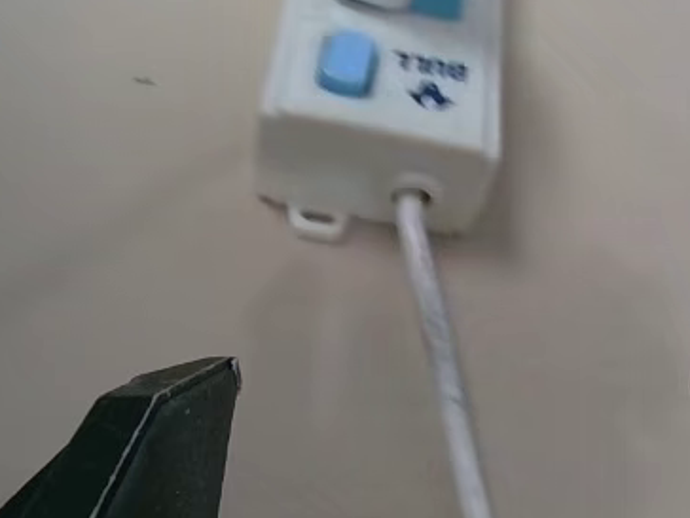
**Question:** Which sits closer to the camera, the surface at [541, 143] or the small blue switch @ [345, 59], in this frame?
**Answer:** the small blue switch @ [345, 59]

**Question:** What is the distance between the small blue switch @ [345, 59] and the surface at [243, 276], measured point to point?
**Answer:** 5.9 cm

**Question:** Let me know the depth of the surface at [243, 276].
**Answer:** 19.4 cm

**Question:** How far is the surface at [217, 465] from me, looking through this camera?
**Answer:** 9.7 cm

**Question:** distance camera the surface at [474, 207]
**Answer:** 19.4 cm

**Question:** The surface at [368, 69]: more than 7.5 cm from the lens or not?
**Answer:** yep

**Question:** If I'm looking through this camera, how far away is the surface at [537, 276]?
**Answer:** 20.4 cm

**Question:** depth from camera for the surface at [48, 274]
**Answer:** 18.3 cm

